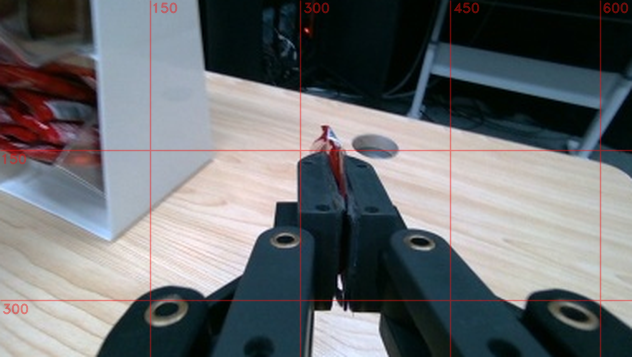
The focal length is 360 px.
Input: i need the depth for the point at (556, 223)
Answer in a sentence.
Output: In this image, the depth of the point at (556, 223) is roughly 31.1 cm.
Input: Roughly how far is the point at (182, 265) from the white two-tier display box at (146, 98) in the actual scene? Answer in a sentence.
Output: The point at (182, 265) and the white two-tier display box at (146, 98) sit about 11.9 cm from each other.
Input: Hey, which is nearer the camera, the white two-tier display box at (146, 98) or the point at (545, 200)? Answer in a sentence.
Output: Of the white two-tier display box at (146, 98) and the point at (545, 200), the shallower in depth is the white two-tier display box at (146, 98).
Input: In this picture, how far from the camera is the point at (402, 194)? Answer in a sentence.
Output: The point at (402, 194) lies at roughly 32.7 cm from the camera.
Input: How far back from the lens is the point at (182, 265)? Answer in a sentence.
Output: Along the camera's viewing axis, the point at (182, 265) is 24.6 cm out.
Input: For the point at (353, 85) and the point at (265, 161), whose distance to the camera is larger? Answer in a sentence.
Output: When the point at (353, 85) and the point at (265, 161) are compared by camera distance, the farther is the point at (353, 85).
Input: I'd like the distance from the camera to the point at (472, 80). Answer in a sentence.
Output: From the look of it, the point at (472, 80) is 158.6 cm from the camera.
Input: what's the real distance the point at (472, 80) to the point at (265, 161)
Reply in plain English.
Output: Straight-line distance, the point at (472, 80) to the point at (265, 161): 149.4 cm.
